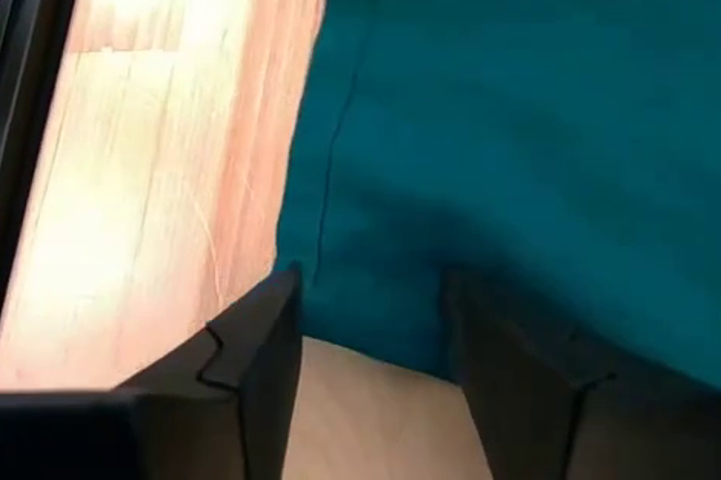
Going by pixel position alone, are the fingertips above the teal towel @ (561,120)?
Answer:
no
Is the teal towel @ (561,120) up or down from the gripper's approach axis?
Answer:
up
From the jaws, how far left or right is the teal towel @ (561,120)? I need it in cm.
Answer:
right: 3.7 cm
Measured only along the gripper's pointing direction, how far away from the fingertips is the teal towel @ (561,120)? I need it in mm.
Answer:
8 mm
